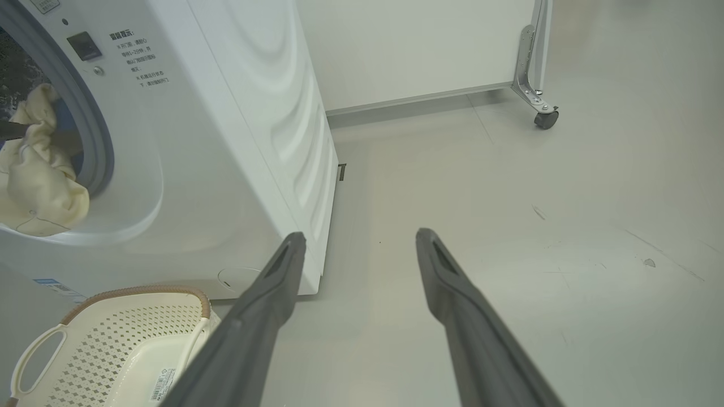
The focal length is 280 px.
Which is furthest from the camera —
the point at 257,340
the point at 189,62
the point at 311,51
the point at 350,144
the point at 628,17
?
the point at 628,17

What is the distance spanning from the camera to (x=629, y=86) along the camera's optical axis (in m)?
0.90

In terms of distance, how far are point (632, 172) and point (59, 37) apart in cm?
99.9

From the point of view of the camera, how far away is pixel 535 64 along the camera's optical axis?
89.2 centimetres

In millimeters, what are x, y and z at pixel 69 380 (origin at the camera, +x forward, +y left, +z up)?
(433, 483, -295)

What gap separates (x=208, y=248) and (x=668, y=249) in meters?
0.80

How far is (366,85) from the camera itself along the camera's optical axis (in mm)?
916

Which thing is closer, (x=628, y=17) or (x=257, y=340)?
(x=257, y=340)

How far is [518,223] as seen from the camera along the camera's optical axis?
60.0cm

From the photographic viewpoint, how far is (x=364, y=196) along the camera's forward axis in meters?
0.74

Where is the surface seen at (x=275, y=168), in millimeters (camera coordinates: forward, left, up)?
(392, 120, 48)

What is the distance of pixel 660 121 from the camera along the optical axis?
0.75m

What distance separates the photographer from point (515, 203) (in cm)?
64.1

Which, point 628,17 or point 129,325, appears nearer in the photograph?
point 129,325

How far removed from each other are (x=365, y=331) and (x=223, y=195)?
0.33m

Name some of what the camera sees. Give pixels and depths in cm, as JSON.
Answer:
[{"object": "basket", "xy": [124, 350], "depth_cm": 51.9}, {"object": "caster wheel", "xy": [545, 117], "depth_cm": 80.2}]

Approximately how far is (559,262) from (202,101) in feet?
2.02

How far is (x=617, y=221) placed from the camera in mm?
557
